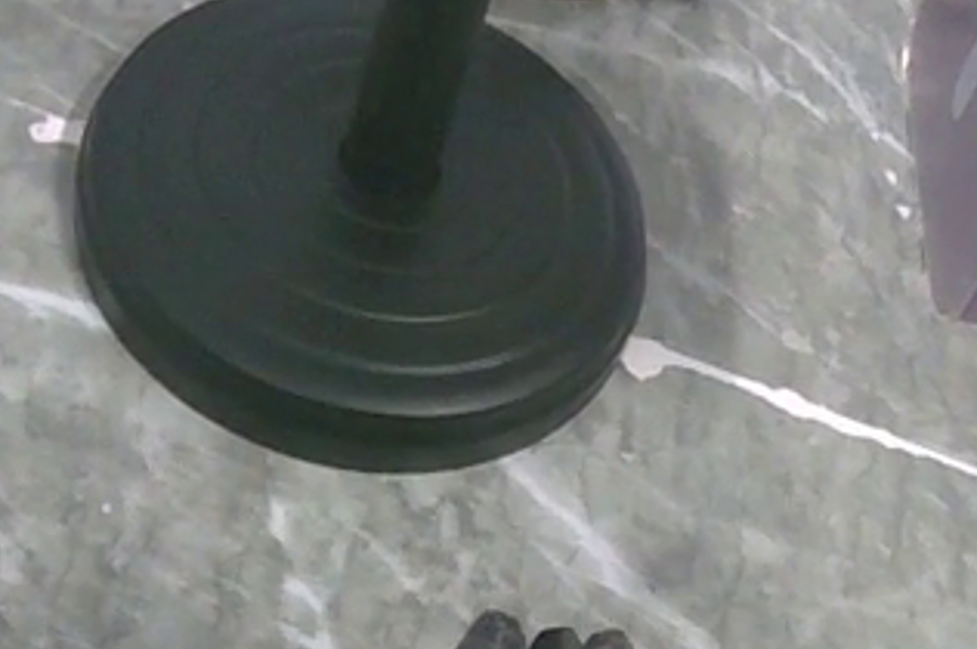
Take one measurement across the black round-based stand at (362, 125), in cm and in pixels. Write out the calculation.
True size ≈ 10.5 cm
Edges: (75, 173), (579, 90)
Size in the image = √((579 − 75)² + (173 − 90)²) = 511 px
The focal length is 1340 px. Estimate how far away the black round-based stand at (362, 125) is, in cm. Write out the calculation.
Depth = focal length × true size ÷ size in the image = 1340 × 10.5 ÷ 511 = 27.5 cm
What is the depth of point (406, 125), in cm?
23.9
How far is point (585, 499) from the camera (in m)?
0.259
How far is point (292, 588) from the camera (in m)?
0.231
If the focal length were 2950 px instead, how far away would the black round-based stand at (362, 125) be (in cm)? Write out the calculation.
Depth = focal length × true size ÷ size in the image = 2950 × 10.5 ÷ 511 = 60.6 cm
